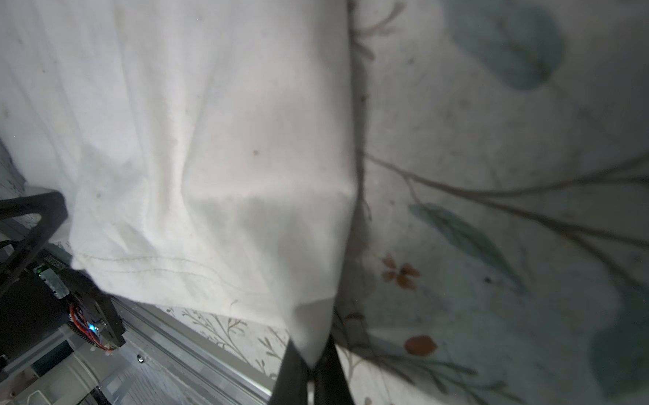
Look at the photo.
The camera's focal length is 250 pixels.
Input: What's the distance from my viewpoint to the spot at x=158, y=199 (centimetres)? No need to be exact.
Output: I'd estimate 9 centimetres.
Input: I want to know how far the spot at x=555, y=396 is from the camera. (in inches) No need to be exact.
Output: It's 3 inches away.
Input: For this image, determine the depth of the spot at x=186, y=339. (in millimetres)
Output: Depth: 175 millimetres.
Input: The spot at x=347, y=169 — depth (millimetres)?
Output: It's 61 millimetres away.
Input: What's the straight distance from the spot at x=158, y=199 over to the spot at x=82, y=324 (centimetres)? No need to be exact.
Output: The distance is about 30 centimetres.
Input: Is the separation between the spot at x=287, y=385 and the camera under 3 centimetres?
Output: nope
